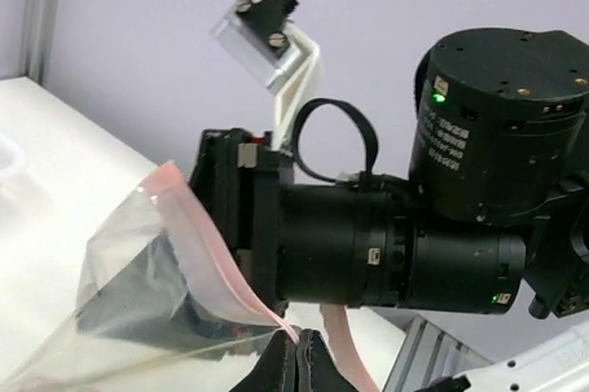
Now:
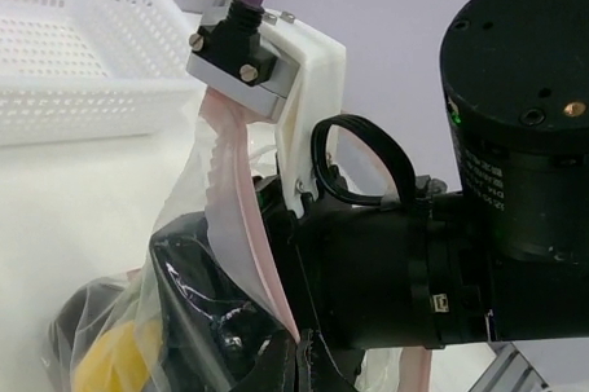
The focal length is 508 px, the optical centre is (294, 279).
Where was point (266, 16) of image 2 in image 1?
moved
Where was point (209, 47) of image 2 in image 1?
moved
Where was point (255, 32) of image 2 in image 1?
moved
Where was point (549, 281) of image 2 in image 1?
moved
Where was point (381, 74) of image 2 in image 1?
[209, 93]
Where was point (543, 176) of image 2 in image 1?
moved
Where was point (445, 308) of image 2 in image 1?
moved
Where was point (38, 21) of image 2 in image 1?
out of view
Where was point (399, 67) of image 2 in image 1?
[224, 82]
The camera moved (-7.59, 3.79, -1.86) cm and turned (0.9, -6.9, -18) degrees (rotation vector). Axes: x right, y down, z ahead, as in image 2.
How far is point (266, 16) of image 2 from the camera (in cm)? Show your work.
Same point in image 1: it moved, so can't triangulate
Depth by eye ≈ 16.4 cm
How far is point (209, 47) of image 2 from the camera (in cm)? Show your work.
Same point in image 1: it moved, so can't triangulate
Depth by eye ≈ 16.4 cm
